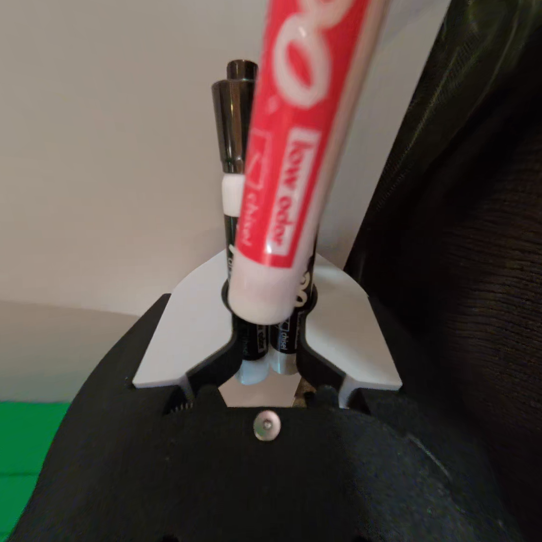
Query: I'd like the distance from the camera to pixel column 156, row 170. [centimetres]
Result: 12.7 centimetres
Query: How far away does pixel column 88, row 279 sit from the point where this was shot? [centimetres]
Result: 14.6 centimetres
Query: Measure the straight-line distance from pixel column 504, row 360 to pixel column 443, row 168. [centimetres]
Result: 14.5 centimetres
Query: For this image, determine the depth of pixel column 204, row 79. [centimetres]
Result: 11.4 centimetres
Query: Estimate how far pixel column 204, row 79 lies from pixel column 88, row 279 in the physical scene. [centimetres]
Result: 13.6 centimetres
Query: From pixel column 281, row 401, how far is pixel column 156, row 170? [centimetres]
Result: 21.1 centimetres
Query: From this vantage point, how far off is pixel column 443, row 168? [centimetres]
Result: 18.1 centimetres
